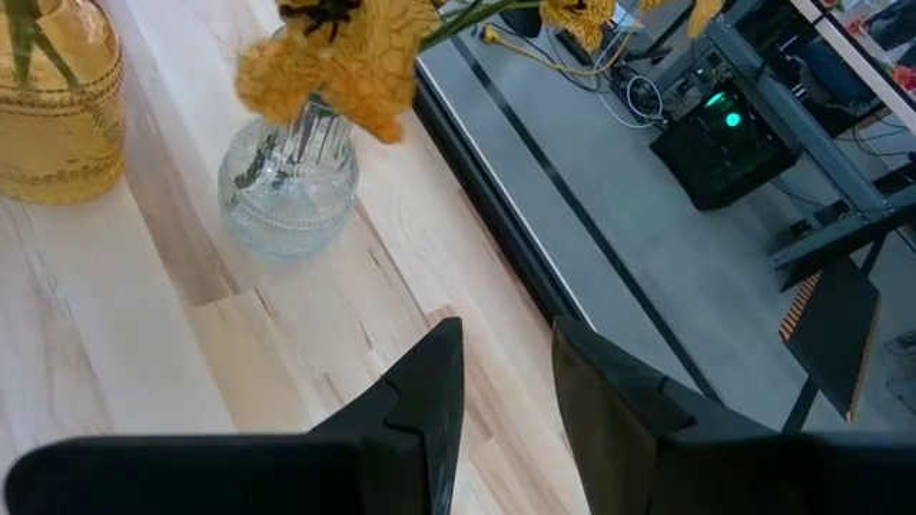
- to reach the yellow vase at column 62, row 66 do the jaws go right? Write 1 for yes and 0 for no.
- 0
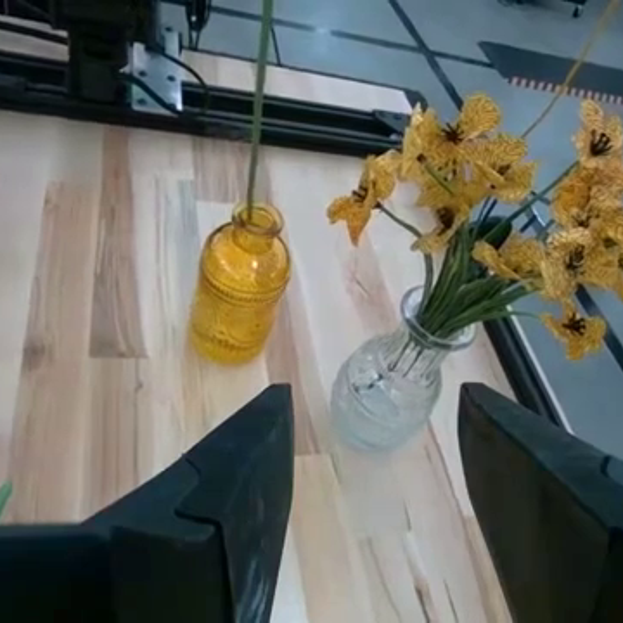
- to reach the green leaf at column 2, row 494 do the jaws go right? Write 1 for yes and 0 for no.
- 0
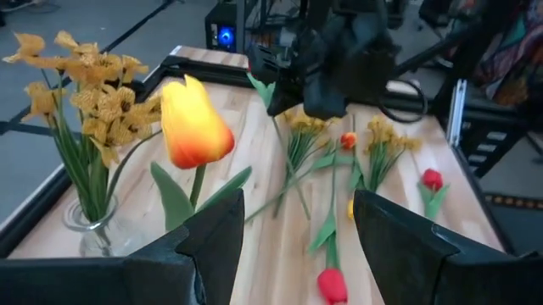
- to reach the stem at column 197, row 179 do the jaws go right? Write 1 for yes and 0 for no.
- 0
